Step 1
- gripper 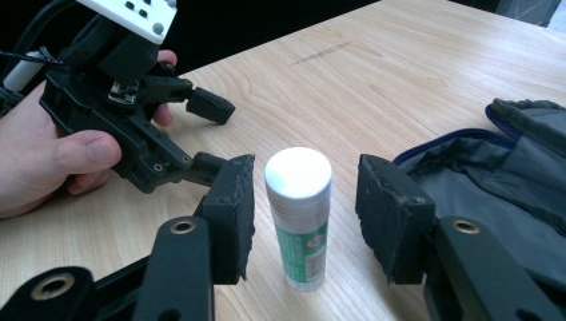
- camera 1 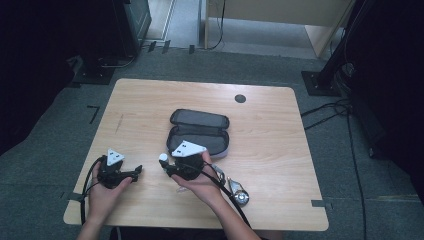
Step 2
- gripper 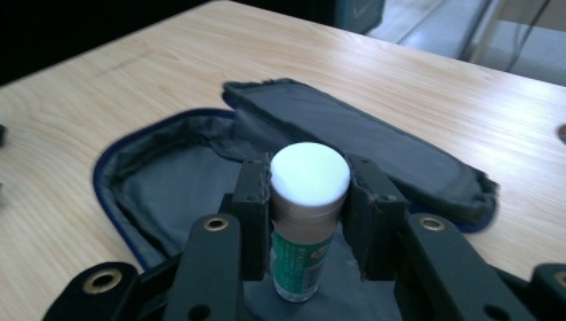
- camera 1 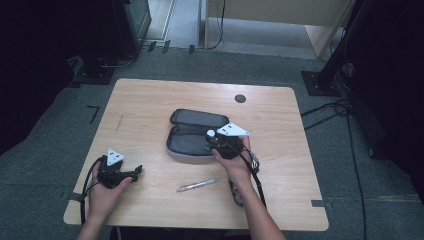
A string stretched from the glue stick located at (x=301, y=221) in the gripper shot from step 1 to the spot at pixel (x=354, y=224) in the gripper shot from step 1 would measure 11.6 centimetres.
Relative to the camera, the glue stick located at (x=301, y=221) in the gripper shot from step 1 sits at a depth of 9.3 centimetres.
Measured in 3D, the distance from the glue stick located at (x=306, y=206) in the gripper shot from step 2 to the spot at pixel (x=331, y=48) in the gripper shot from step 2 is 34.2 centimetres.
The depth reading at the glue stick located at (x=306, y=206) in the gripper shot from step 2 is 8.3 centimetres.
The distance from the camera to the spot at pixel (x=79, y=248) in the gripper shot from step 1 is 20.6 centimetres.
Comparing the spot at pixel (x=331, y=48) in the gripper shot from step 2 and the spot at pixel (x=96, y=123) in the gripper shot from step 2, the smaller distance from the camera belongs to the spot at pixel (x=96, y=123) in the gripper shot from step 2.
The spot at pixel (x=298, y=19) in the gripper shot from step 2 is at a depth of 45.0 centimetres.
